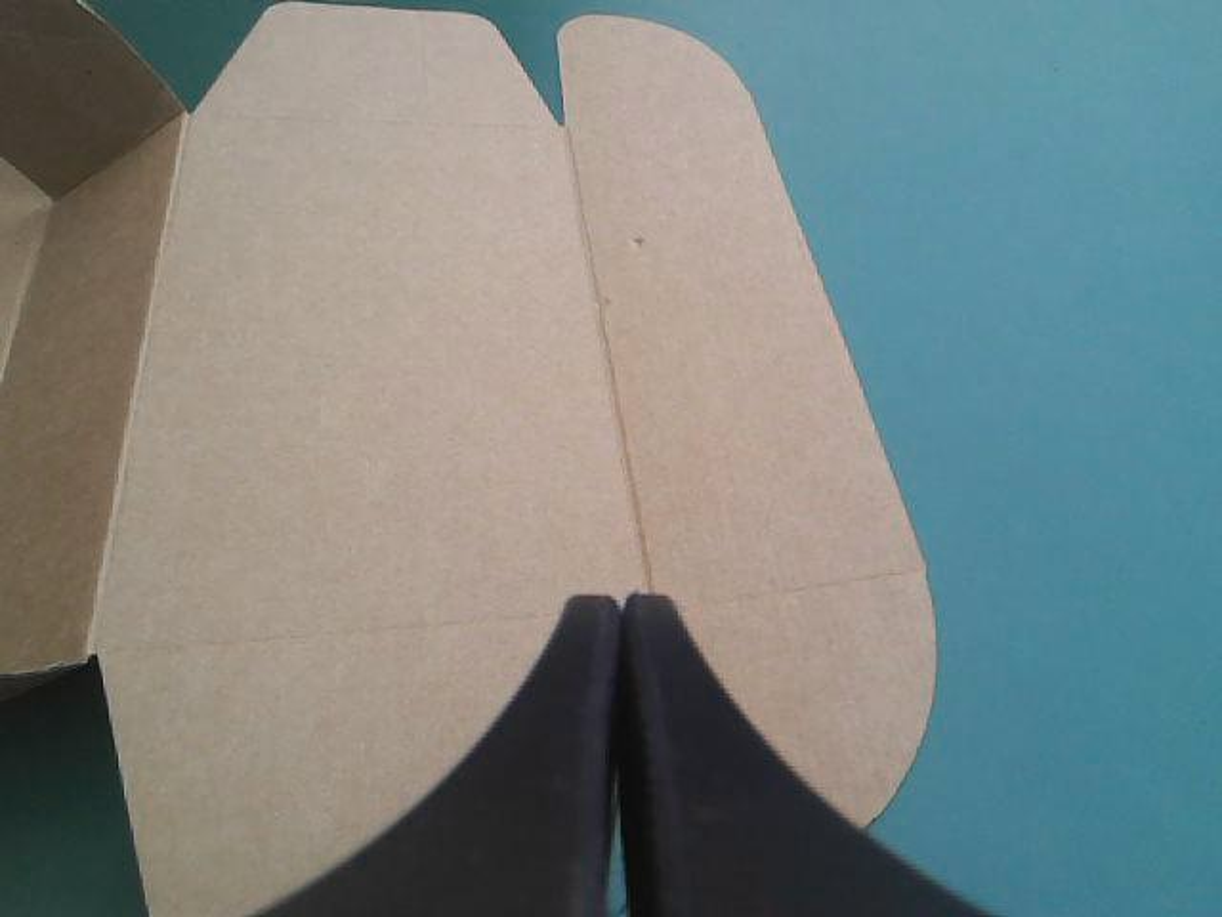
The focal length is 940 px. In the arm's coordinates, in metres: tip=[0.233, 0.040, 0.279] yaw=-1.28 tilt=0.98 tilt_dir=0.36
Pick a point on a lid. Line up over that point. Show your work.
Lid: pixel (384, 344)
Spot straight below the gripper: (666, 907)
Offset right in the picture ~ -0.113 m
Offset up in the picture ~ 0.205 m
Picture right, in the arm's axes = (cos(yaw), sin(yaw)) = (cos(-1.28), sin(-1.28)) = (0.287, -0.958)
Picture up, in the arm's axes = (-sin(yaw), cos(yaw)) = (0.958, 0.287)
Move = offset right * picture right + offset up * picture up = -0.113 * (0.287, -0.958) + 0.205 * (0.958, 0.287) = (0.164, 0.167) m
New position = tip + move = (0.233, 0.040) + (0.164, 0.167) = (0.397, 0.207) m
Length of the move = sqrt(0.164**2 + 0.167**2) = 0.234 m
Lined up already (within 0.02 m)? 0.234 >= 0.02, so no
